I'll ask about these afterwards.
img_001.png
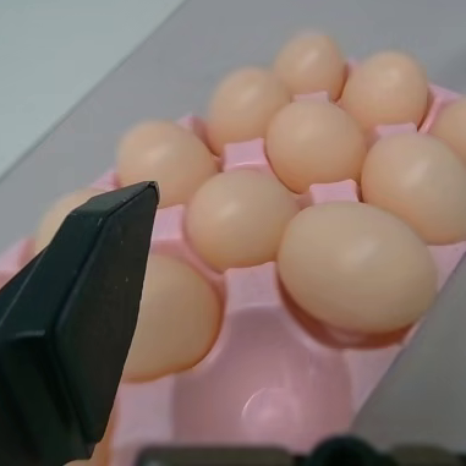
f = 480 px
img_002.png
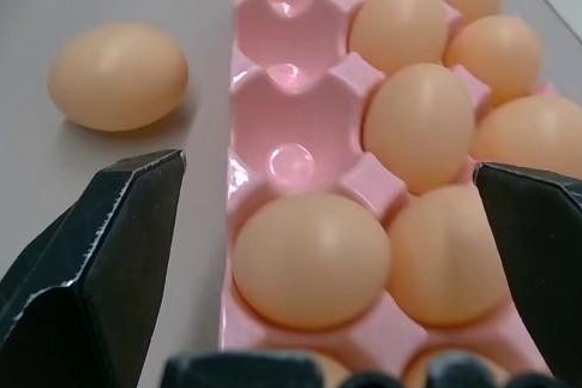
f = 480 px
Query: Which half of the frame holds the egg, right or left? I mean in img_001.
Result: Right
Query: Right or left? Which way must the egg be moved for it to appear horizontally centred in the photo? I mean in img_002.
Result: Right
